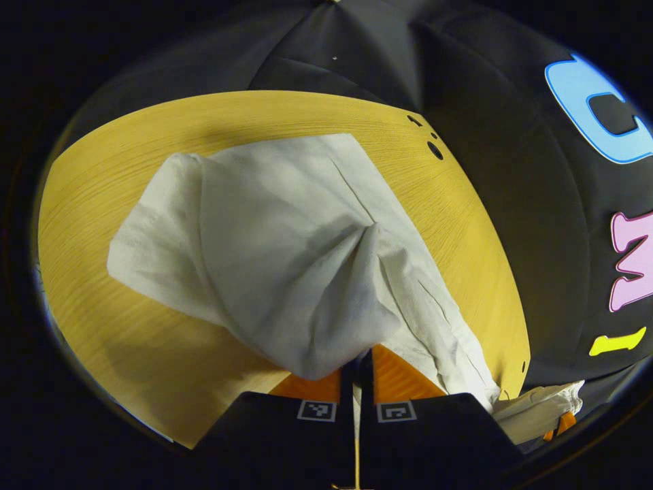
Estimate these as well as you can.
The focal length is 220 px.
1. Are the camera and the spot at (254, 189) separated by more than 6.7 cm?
Yes
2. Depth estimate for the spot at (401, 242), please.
Roughly 20.6 cm
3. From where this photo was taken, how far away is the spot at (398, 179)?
Roughly 26.5 cm
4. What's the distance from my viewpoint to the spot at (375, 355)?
Roughly 10.4 cm
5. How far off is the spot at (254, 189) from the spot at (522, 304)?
Roughly 77.5 cm
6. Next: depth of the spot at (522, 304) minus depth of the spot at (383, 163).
Roughly 19.5 cm
